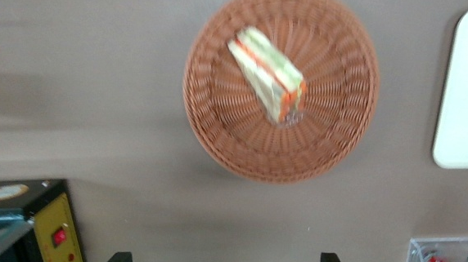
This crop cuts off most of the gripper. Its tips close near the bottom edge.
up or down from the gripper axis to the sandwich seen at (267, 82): up
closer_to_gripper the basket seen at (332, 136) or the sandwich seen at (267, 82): sandwich
